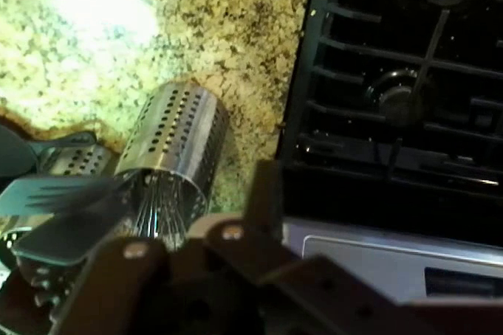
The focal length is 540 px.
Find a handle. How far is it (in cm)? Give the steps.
Location: (81, 139)
Edges: (31, 148), (96, 136)
Size in the image = √((96 − 31)² + (148 − 136)²) = 66 px
Real size ≈ 9.6 cm
Depth = focal length × real size ÷ size in the image = 540 × 9.6 ÷ 66 = 78.5 cm
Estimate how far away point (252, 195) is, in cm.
13.4
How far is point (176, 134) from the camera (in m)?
0.67
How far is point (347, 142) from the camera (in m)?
0.81
